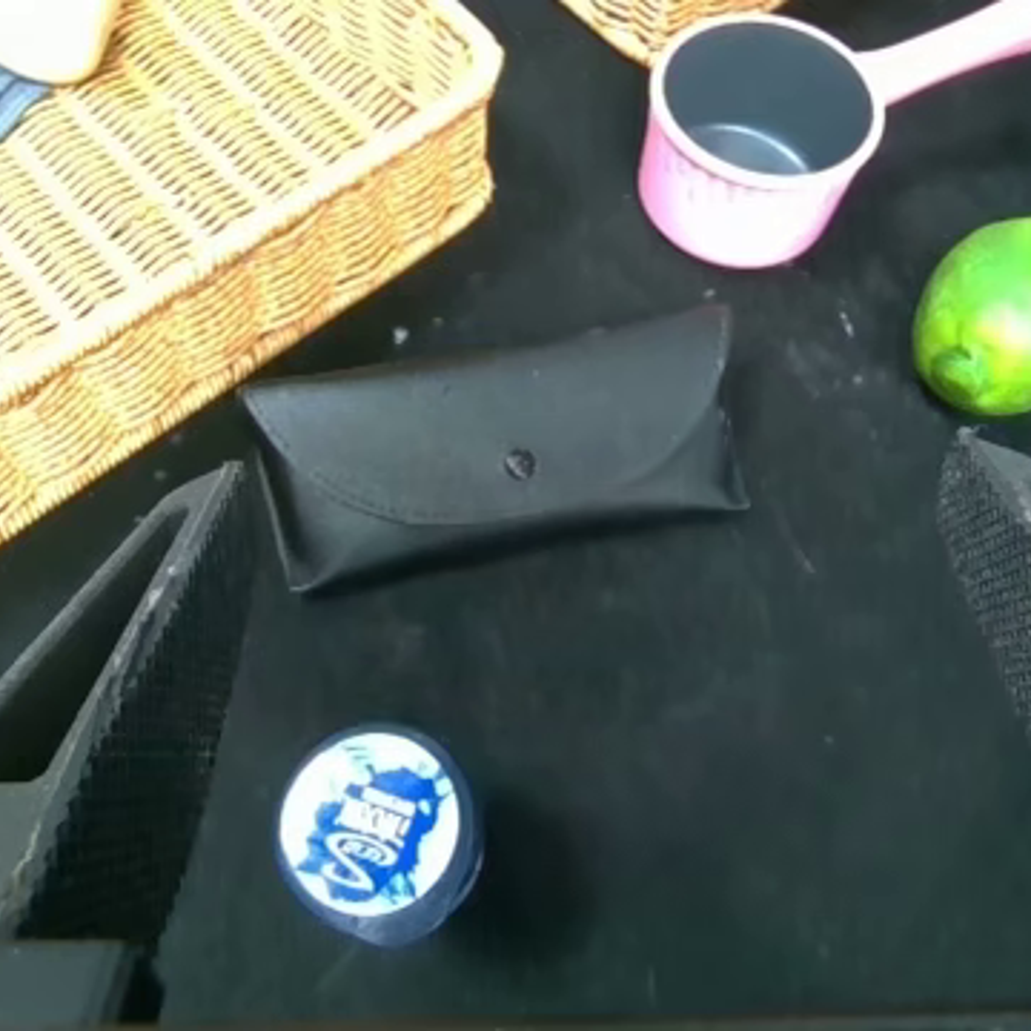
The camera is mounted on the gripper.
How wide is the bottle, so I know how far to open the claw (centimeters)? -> ~4.5 centimeters
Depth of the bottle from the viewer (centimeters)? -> ~21.1 centimeters
